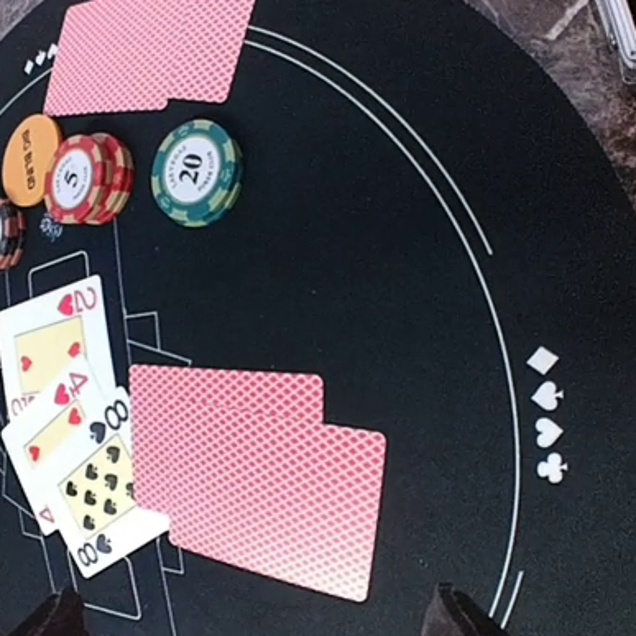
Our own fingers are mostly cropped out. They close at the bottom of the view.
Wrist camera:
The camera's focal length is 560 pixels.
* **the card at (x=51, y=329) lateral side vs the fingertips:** Left.
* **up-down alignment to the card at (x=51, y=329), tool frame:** Down by 21 millimetres.
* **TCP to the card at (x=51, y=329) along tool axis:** 176 millimetres.
